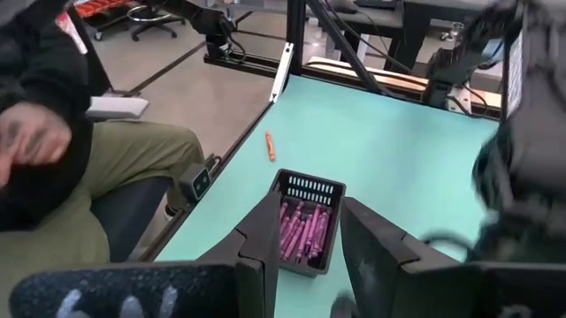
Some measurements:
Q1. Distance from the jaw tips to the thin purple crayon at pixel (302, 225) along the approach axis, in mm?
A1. About 293 mm

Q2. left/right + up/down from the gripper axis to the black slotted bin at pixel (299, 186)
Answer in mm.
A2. 8 mm to the right, 152 mm down

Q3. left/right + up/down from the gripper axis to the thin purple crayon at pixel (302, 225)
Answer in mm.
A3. 12 mm to the right, 197 mm down

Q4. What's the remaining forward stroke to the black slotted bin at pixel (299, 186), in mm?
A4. About 342 mm

